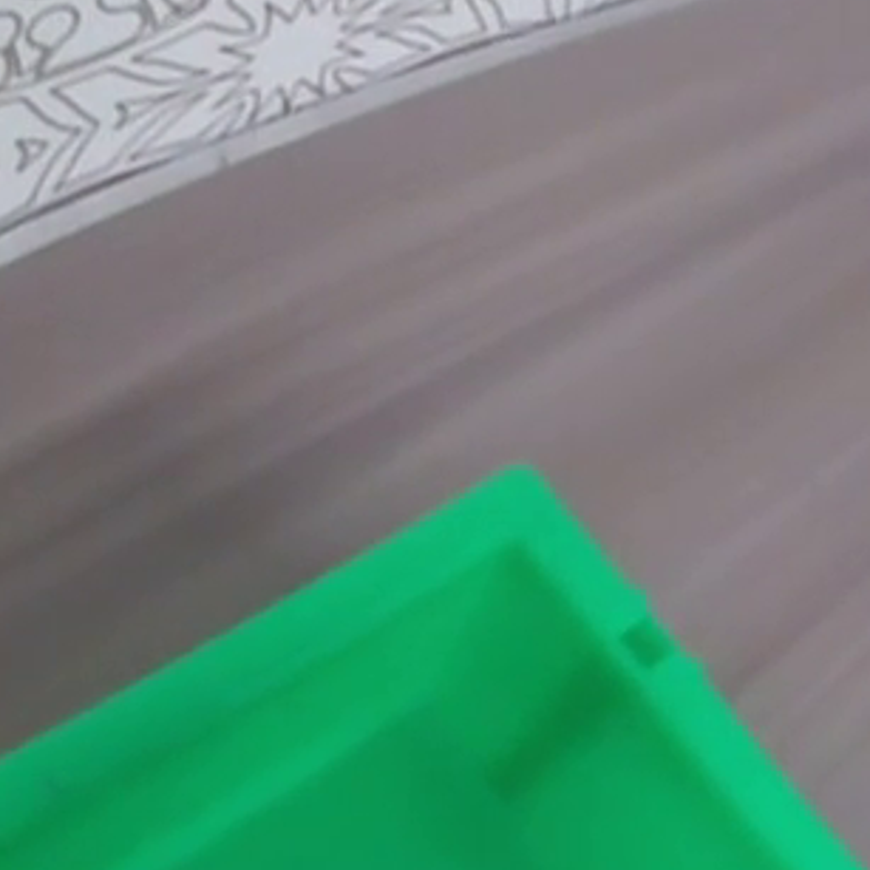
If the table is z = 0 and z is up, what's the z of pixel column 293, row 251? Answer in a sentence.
Its height is 0.00 m.
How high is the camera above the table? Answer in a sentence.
It's 0.23 m up.
